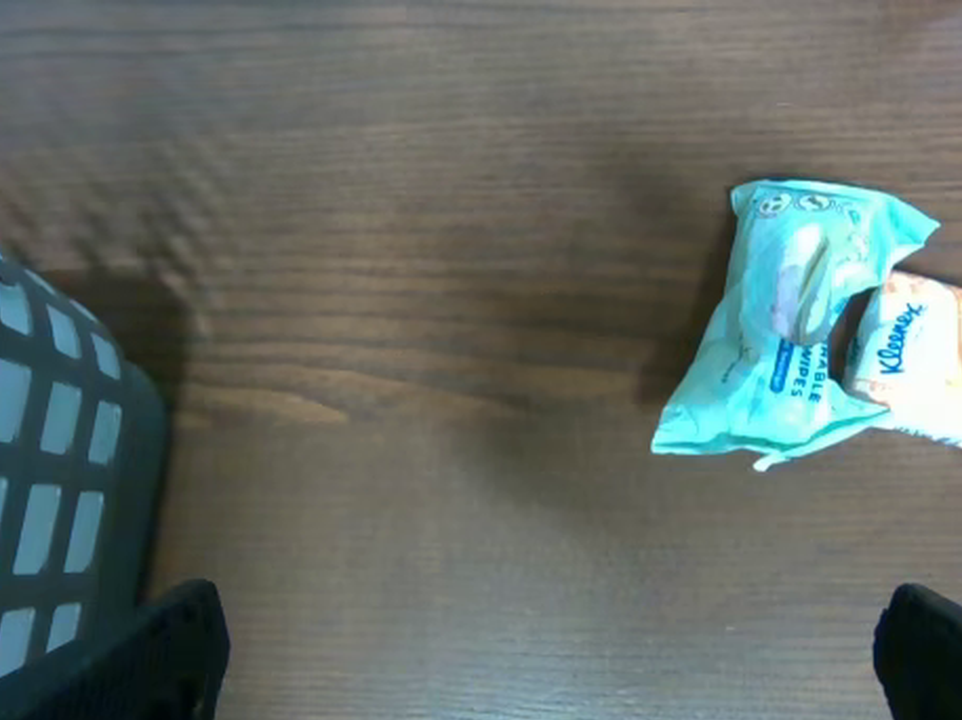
> Width of the pale green snack packet at (824,241) please.
Options: 0.060m | 0.028m | 0.127m
0.060m
> What distance is there between the teal packet at (758,401) and the pale green snack packet at (824,241)?
Options: 0.064m | 0.032m
0.064m
> In this picture, how far from the camera is the teal packet at (758,401)?
Options: 0.139m | 0.226m | 0.368m
0.226m
